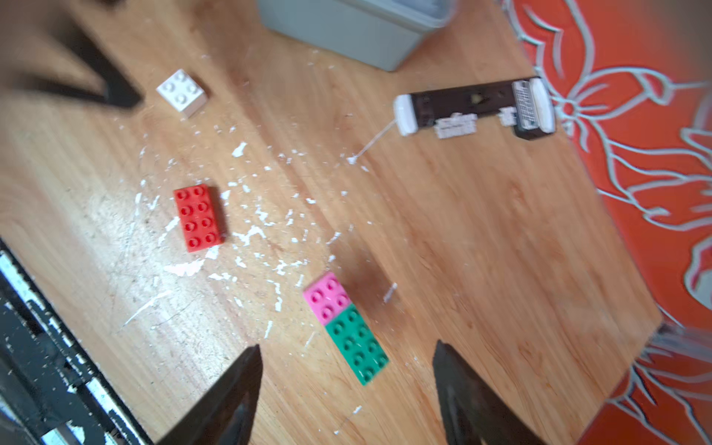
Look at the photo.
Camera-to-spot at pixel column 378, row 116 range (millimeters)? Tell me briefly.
About 347 millimetres.
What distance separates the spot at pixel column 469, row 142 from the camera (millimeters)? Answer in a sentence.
Its depth is about 384 millimetres.
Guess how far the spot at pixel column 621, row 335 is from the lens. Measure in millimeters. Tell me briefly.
442 millimetres or so.
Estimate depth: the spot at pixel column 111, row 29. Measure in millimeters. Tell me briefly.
Estimated at 271 millimetres.
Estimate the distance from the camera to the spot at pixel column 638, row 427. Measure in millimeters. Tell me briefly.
Somewhere near 423 millimetres.
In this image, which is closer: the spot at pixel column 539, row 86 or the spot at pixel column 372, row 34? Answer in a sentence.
It looks like the spot at pixel column 372, row 34 is nearer.
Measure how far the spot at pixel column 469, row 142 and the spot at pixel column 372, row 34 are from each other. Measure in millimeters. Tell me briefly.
~208 millimetres
